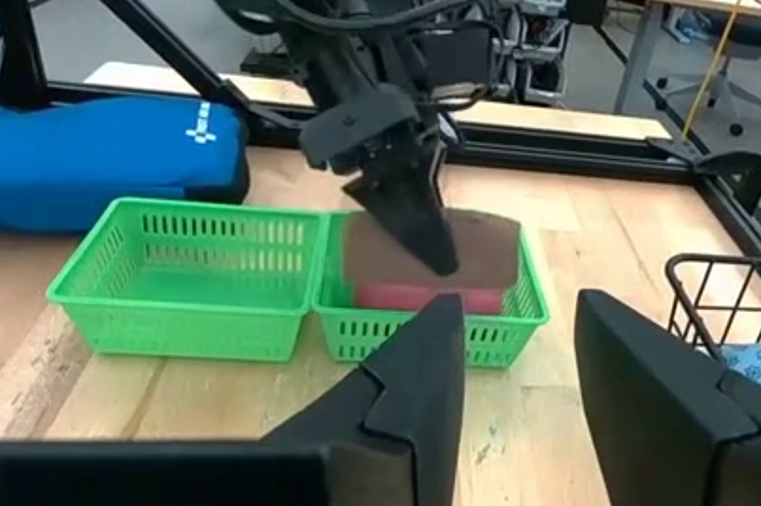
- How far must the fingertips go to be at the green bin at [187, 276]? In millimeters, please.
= 412
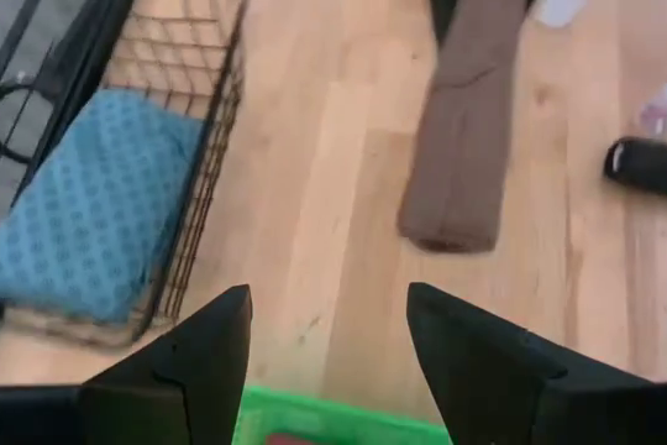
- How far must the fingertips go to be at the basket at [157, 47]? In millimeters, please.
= 443
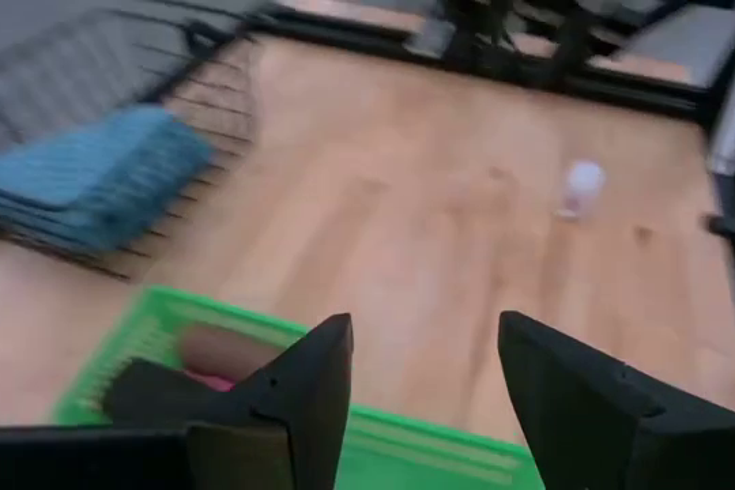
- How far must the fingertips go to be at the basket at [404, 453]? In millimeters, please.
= 255
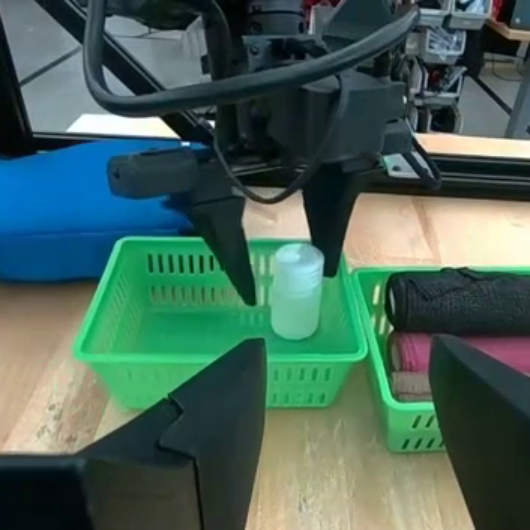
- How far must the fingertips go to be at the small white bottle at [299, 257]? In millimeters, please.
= 198
